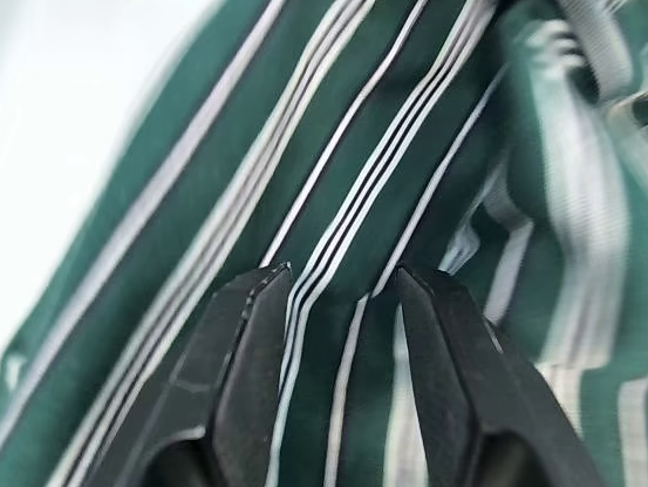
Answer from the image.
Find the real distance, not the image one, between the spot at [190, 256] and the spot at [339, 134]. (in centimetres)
Around 5.9 centimetres.
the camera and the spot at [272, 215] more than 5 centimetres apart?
yep
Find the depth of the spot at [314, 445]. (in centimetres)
Somewhere near 9.4 centimetres.
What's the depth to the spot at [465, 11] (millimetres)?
Roughly 119 millimetres from the viewpoint.
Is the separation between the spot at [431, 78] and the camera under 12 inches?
yep
